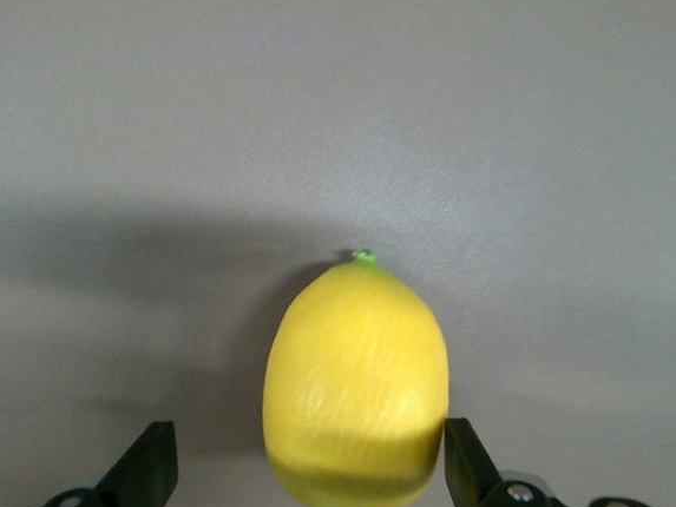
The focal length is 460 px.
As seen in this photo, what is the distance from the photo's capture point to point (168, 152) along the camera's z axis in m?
0.182

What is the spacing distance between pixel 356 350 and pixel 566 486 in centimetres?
13.8

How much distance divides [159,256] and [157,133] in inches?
1.92

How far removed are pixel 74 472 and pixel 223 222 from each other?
11.9 centimetres

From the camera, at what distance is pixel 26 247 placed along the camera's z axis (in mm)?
179

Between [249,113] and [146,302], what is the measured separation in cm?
8.6

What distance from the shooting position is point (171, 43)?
7.12 inches

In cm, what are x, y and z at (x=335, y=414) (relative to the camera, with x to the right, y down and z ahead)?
(-0.1, 4.8, 13.6)

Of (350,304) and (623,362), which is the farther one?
(623,362)

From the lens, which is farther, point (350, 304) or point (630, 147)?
point (630, 147)

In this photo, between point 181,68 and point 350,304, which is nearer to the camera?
point 350,304

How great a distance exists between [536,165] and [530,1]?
6.9 cm

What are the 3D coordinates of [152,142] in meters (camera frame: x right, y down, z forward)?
(-0.073, -0.044, 0.181)

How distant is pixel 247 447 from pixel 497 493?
0.380 feet

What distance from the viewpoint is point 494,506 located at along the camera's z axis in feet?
0.324

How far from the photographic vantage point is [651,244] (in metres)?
0.200

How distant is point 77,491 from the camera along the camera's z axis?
107mm

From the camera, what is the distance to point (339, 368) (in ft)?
0.454

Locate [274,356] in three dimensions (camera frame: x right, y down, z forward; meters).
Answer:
(-0.021, 0.035, 0.152)

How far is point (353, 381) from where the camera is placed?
0.137m

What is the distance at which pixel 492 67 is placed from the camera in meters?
0.192
